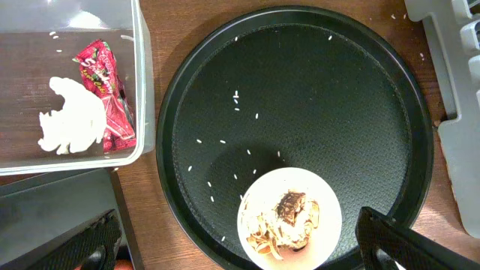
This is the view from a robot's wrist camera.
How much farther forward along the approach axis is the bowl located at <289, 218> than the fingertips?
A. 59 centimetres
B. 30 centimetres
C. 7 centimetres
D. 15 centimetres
D
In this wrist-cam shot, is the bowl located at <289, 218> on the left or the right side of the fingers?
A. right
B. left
A
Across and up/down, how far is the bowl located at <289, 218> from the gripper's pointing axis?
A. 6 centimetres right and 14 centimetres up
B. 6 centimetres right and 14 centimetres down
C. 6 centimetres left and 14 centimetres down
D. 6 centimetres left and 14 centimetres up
B
